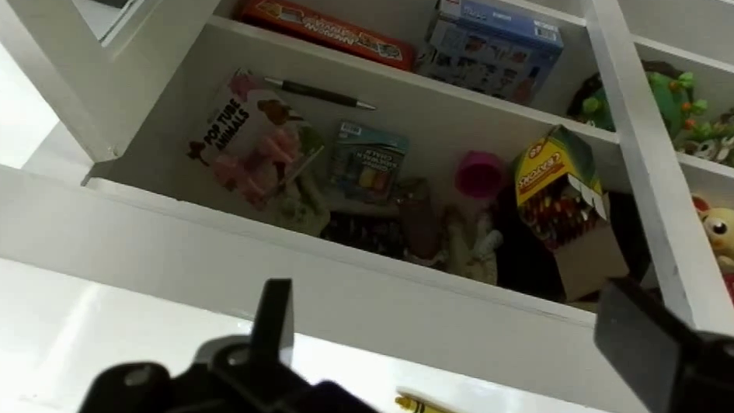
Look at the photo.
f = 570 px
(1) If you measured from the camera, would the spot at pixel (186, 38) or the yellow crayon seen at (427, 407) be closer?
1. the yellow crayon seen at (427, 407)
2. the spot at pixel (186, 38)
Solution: 1
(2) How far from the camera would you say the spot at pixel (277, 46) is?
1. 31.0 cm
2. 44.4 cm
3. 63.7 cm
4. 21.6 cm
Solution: 3
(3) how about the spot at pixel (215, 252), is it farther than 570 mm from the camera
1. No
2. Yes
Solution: 1
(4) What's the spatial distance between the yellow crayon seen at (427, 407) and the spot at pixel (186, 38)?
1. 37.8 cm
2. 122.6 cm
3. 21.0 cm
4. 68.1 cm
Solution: 1
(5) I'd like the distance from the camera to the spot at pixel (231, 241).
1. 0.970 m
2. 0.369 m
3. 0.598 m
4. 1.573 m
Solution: 2
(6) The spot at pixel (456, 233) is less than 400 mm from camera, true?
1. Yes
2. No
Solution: 2
